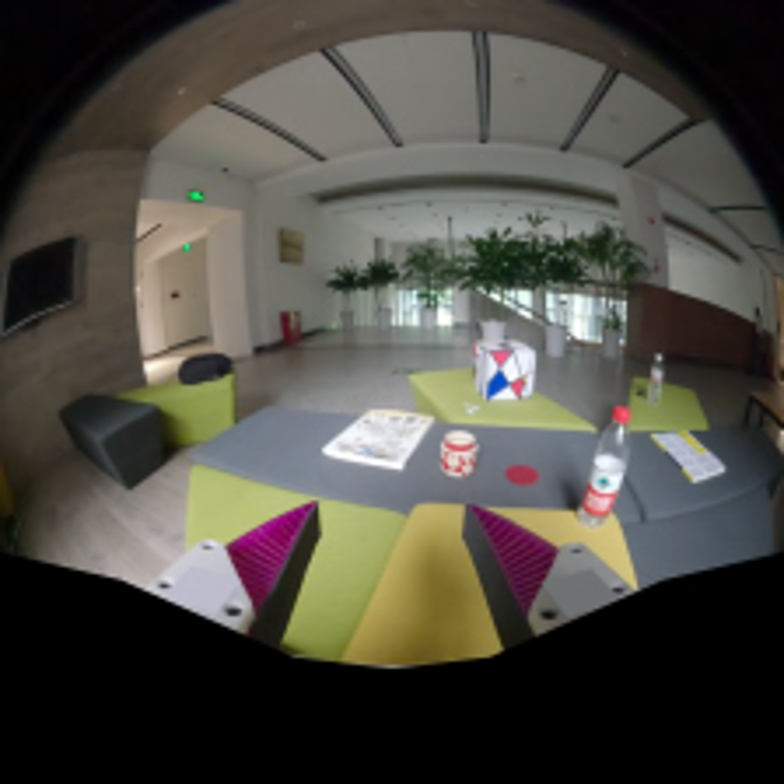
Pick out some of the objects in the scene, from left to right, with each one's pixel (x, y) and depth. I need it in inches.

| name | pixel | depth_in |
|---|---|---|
| black bag | [215, 365] | 68.2 |
| red fire extinguisher box | [288, 320] | 207.0 |
| green potted plant | [348, 278] | 252.4 |
| green potted plant | [379, 274] | 242.9 |
| magazine | [390, 439] | 36.4 |
| green potted plant | [425, 267] | 235.2 |
| red and white mug | [460, 453] | 28.0 |
| green potted plant | [488, 267] | 139.3 |
| colorful patterned box | [502, 369] | 45.8 |
| red round coaster | [523, 474] | 28.2 |
| green potted plant | [540, 260] | 137.5 |
| plastic water bottle | [610, 463] | 15.8 |
| green potted plant | [614, 260] | 117.8 |

